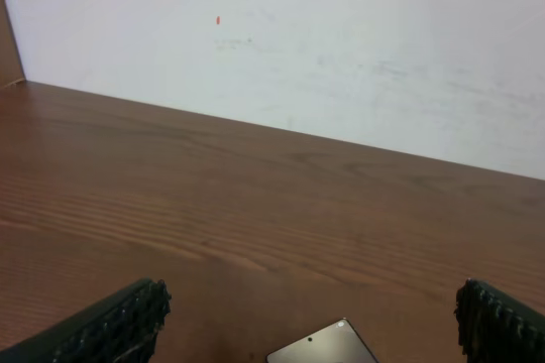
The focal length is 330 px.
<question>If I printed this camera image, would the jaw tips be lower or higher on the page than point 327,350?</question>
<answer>Higher</answer>
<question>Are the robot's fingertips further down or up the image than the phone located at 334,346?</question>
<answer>Up</answer>
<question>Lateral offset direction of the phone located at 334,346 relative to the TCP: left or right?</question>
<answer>Right</answer>
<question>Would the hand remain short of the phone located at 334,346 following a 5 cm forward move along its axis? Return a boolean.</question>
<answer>True</answer>
